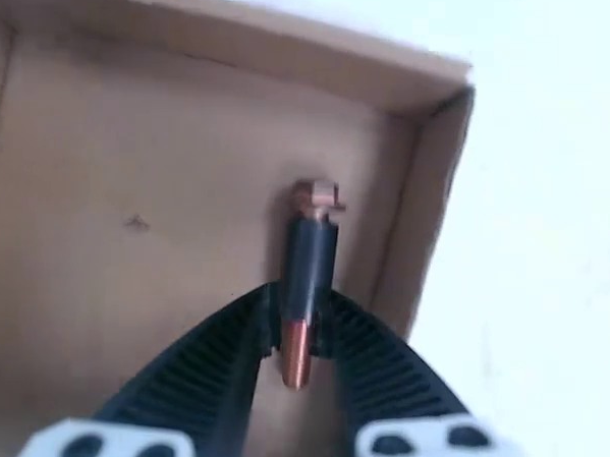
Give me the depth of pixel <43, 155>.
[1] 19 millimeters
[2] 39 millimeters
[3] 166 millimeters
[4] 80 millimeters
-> [3]
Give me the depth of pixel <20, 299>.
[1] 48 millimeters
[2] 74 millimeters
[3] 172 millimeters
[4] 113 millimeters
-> [3]
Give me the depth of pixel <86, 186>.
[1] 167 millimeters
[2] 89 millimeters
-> [1]
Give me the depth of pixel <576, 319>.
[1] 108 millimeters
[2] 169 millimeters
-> [2]
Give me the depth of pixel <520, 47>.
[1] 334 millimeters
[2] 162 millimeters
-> [2]
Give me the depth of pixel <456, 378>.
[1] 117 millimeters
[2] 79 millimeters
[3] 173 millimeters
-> [3]
